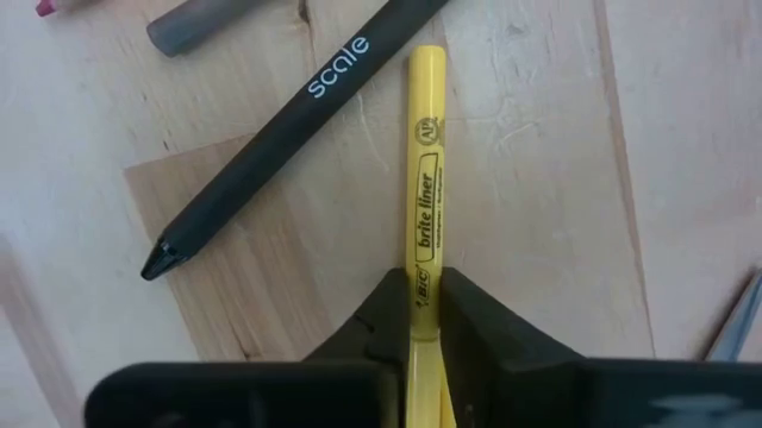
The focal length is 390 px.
Sideways adjustment for the black pen? Give it in meters. Tell me briefly.
Answer: Roughly 0.031m left.
Fingertips to the yellow highlighter: how far? Give it in meters. Tell me briefly.
Answer: About 0.033m.
Does pointing the jaws straight at the black pen require an upward or a downward shift in the gripper camera image? Tell me briefly.
Answer: Move the hand up.
